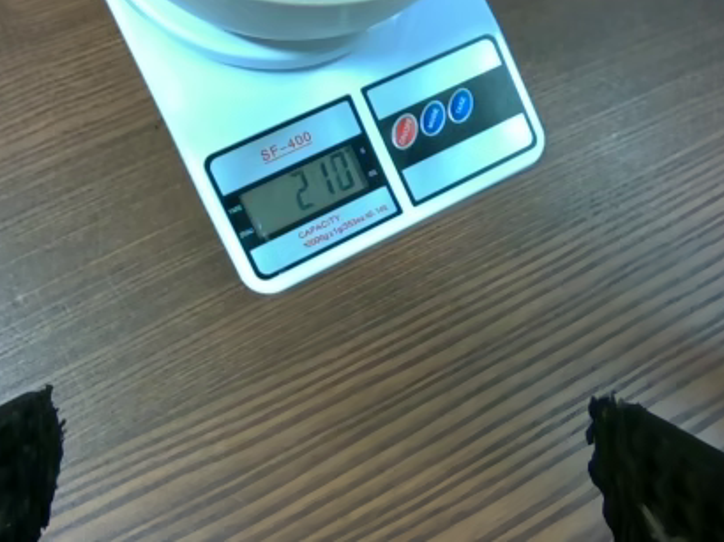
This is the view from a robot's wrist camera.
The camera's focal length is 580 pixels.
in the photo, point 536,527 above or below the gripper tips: below
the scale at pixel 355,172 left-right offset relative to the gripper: 7 mm right
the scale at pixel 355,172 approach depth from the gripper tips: 158 mm
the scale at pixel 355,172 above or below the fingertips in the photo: above
